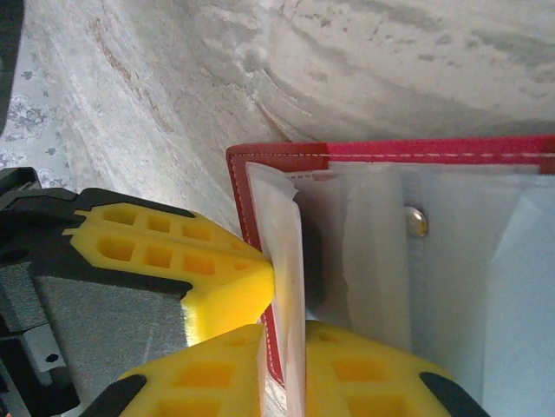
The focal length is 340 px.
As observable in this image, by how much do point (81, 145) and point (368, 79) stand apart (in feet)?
1.32

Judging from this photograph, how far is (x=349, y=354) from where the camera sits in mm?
71

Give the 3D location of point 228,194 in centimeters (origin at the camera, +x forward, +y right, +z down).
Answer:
(14.4, -2.1, -0.6)

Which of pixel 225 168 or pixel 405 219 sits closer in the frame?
pixel 405 219

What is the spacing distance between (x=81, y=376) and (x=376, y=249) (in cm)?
8.5

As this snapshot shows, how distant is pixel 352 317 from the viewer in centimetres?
9.2

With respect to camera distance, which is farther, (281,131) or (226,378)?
(281,131)

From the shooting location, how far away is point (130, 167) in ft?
0.83

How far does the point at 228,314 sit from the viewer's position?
100 mm

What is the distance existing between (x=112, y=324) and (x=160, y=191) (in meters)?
0.14

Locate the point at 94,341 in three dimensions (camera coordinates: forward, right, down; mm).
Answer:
(87, -48, 34)

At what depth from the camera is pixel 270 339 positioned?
145 millimetres

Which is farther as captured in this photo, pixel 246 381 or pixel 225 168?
pixel 225 168

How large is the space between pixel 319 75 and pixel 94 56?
0.22 metres

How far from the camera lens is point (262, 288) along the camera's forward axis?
112 millimetres

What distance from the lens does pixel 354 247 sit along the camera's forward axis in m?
0.09

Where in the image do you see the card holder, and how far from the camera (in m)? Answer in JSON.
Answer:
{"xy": [390, 149], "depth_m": 0.072}

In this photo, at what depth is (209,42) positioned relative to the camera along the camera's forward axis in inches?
4.79
